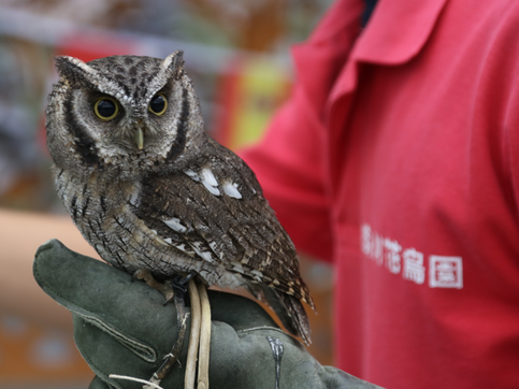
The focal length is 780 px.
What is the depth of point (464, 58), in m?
0.511
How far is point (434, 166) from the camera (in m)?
0.518
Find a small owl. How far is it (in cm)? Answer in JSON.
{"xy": [164, 183], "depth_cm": 43.0}
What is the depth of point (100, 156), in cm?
42.3
